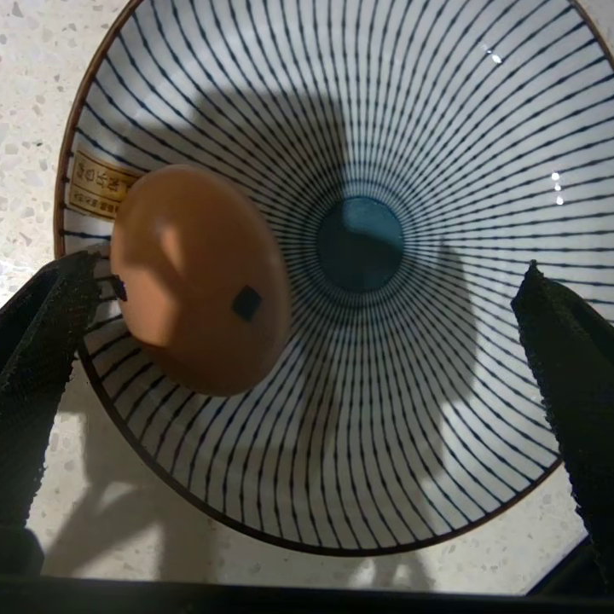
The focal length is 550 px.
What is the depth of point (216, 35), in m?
0.140
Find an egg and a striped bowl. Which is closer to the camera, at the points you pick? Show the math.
Egg: at (201, 276), depth: about 11.7 cm
Striped bowl: at (474, 408), depth: about 18.0 cm
Comparison: 11.7 < 18.0
Answer: egg
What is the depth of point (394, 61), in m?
0.160
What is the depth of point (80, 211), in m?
0.132
